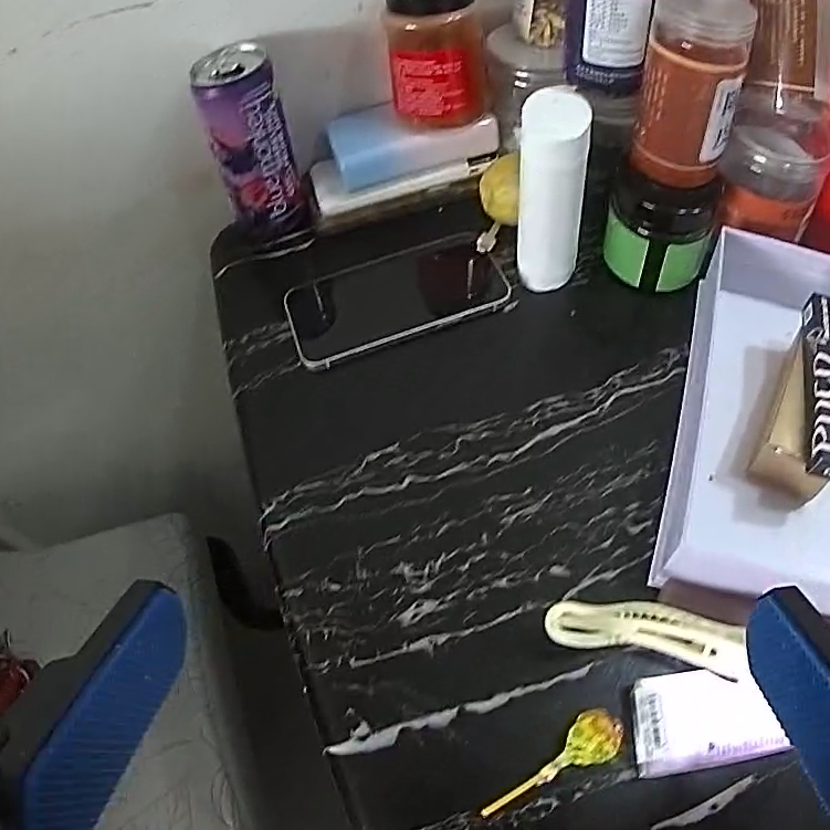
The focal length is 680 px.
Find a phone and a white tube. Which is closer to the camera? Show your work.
Phone: pixel (434, 286), depth ≈ 45.4 cm
White tube: pixel (557, 117), depth ≈ 35.8 cm
Depths: 35.8 < 45.4
Answer: white tube
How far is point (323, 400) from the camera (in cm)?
41.5
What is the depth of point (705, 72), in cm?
32.6
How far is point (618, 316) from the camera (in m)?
0.44
